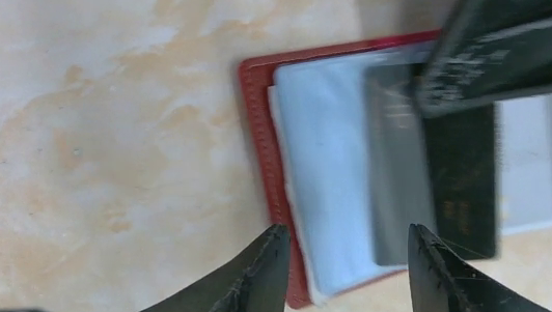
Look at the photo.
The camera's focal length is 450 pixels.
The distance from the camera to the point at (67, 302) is 6.6 inches.
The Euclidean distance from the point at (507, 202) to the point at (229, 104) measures 5.2 inches.
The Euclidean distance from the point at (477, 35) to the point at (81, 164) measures 5.6 inches.
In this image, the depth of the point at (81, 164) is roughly 6.5 inches.
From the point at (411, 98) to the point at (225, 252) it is 3.8 inches.
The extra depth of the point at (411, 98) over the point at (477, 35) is 1.4 inches.
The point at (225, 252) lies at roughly 7.1 inches from the camera.
